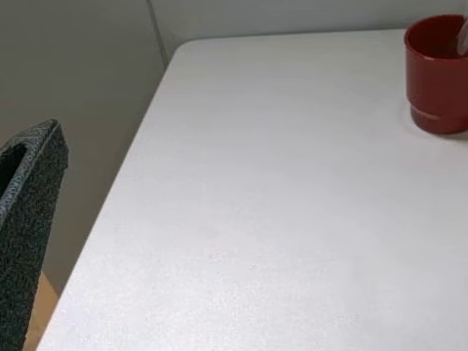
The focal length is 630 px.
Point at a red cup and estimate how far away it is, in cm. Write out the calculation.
Location: (449, 78)
Opposite edges: (450, 15), (450, 134)
Size in pixels = 134 - 15 = 119 px
Physical size ≈ 11.2 cm
Distance = focal length * physical size / size in pixels = 630 * 11.2 / 119 = 59.3 cm
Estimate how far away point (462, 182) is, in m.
0.548
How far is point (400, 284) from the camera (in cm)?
48.1
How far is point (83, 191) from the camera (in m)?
1.083
